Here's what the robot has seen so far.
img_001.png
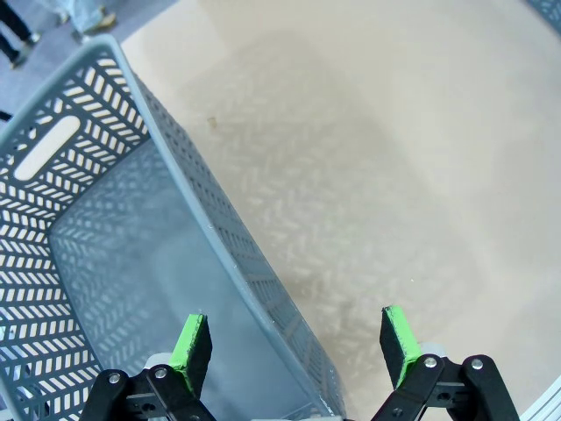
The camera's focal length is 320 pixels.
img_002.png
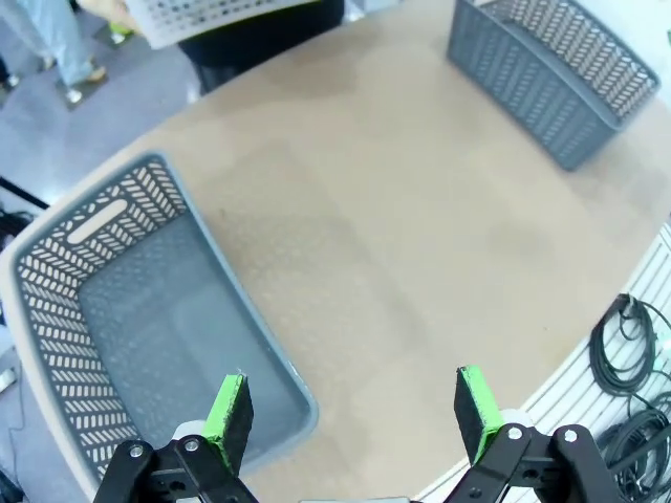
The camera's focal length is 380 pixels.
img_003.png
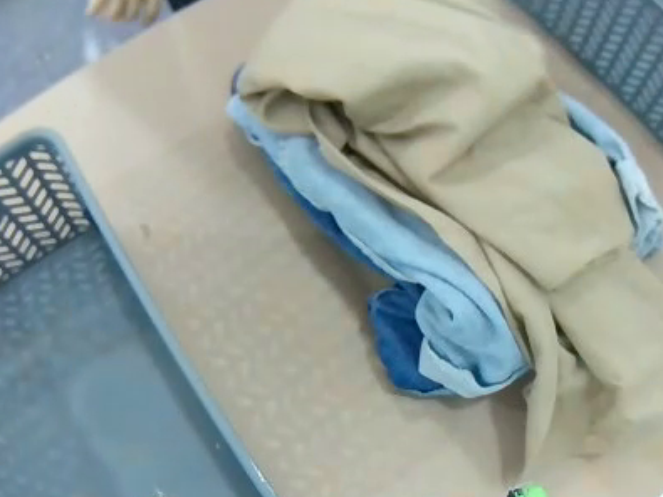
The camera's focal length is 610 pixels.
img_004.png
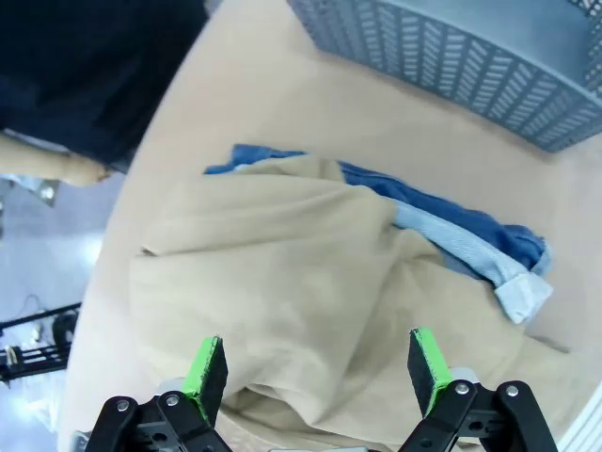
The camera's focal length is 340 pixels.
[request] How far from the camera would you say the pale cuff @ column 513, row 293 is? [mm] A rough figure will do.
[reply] 182
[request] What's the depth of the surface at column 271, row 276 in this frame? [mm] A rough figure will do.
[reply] 177
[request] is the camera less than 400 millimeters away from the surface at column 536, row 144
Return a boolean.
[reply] True
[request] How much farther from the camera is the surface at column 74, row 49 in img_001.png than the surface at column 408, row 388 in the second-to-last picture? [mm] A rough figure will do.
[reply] 1064
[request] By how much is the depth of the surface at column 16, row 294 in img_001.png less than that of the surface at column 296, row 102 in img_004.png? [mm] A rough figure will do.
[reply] 114
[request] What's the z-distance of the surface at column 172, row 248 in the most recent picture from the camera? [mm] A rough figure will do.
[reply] 202
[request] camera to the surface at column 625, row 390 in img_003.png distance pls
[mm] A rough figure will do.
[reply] 346
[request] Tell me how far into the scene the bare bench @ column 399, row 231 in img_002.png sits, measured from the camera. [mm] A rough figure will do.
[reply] 446
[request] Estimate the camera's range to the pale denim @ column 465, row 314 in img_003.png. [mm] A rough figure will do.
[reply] 336
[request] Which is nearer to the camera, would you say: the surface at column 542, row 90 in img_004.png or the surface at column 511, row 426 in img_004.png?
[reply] surface at column 511, row 426 in img_004.png
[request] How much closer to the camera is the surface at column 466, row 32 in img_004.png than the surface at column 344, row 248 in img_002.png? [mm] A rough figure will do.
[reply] 272
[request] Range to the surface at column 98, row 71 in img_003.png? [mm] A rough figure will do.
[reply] 525
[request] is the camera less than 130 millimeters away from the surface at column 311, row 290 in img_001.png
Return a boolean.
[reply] False
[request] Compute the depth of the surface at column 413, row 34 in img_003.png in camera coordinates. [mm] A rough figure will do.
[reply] 357
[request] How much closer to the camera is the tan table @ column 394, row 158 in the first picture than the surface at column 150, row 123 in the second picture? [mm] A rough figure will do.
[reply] 1255
